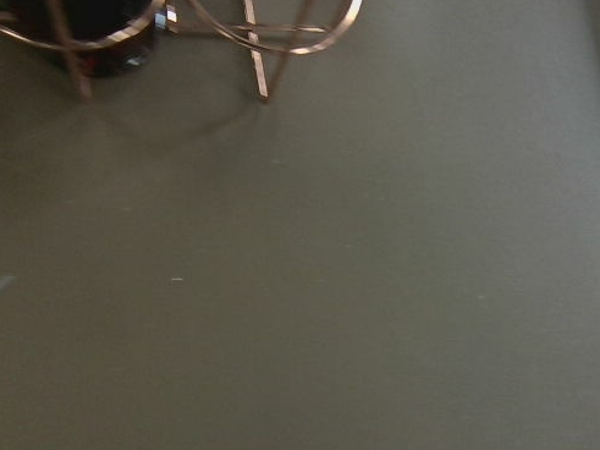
please estimate depth for the point at (317,390)
Measure in centimetres. 26.9cm.
please estimate depth for the point at (546,45)
Measure in centimetres. 35.3cm.
please estimate depth for the point at (220,369)
Measure in centimetres. 26.1cm.
please estimate depth for the point at (364,331)
Measure in centimetres. 28.1cm.
please estimate depth for the point at (296,405)
Measure in centimetres. 26.6cm.
please estimate depth for the point at (419,289)
Measure in centimetres. 29.4cm.
Estimate, in the real 3D scene, the distance from the point at (317,390) to the point at (296,405). Measure in centimetres. 1.2cm.
